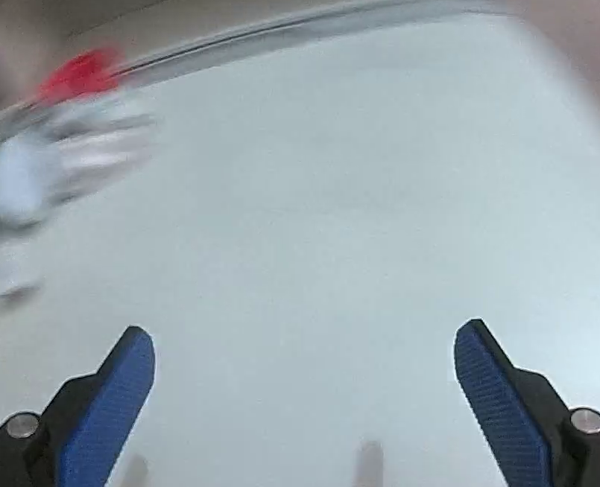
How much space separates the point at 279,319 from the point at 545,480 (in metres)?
0.153

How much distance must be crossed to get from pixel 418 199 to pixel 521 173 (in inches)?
2.37

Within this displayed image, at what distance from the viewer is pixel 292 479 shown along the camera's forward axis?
0.164m

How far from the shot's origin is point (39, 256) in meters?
0.268

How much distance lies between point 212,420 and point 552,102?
26.6cm

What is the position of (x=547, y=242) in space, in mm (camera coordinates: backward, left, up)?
(-198, -119, -1)

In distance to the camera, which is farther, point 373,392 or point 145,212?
point 145,212

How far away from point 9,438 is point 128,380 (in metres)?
0.035

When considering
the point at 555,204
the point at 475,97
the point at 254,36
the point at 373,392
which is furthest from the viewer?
the point at 254,36

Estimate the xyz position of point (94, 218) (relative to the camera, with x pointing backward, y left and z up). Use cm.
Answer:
(-27.6, 13.3, 1.5)

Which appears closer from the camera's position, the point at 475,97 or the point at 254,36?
the point at 475,97

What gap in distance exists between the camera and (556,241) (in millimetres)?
196

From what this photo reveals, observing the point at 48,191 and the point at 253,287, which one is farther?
the point at 48,191

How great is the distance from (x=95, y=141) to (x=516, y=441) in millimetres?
293

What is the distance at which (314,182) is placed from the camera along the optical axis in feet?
0.827

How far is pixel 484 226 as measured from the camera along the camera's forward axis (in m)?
0.211

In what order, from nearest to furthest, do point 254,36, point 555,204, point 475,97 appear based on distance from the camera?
point 555,204, point 475,97, point 254,36

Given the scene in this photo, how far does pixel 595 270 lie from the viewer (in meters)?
0.183

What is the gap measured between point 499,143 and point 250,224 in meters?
0.148

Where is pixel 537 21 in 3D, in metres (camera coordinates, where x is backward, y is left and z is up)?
(-0.555, -0.353, 0.326)

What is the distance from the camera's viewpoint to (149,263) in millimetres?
243

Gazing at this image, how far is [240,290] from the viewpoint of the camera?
0.221 m

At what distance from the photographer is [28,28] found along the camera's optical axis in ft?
1.455
